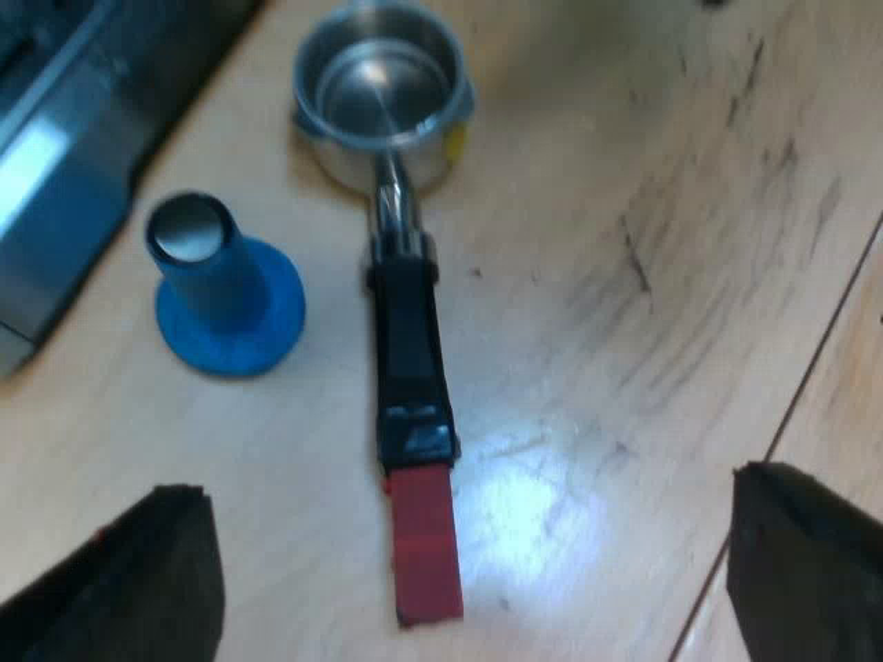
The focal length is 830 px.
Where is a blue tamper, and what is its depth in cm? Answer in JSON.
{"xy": [221, 290], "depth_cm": 25.0}
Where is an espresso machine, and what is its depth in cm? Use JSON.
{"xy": [69, 152], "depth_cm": 26.1}
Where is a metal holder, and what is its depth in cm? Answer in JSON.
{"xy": [410, 331], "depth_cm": 27.8}
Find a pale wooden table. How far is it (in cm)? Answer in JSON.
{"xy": [662, 276], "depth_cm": 31.6}
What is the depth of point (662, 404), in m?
0.303
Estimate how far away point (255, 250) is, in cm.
29.2
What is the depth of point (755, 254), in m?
0.321
